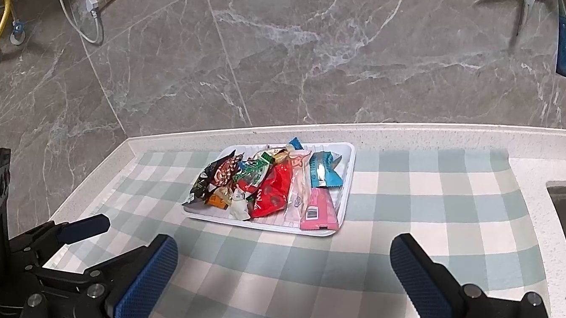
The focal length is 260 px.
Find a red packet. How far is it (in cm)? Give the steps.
Location: (272, 190)
Endpoints: (266, 216), (283, 159)
Size in the image = √((283 − 266)² + (216 − 159)²) = 59 px
True size ≈ 9.2 cm
Depth = focal length × true size ÷ size in the image = 260 × 9.2 ÷ 59 = 40.5 cm
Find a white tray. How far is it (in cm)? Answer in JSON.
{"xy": [348, 160], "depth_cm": 42.7}
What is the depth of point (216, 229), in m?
0.40
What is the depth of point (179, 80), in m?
0.51
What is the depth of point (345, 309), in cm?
25.0
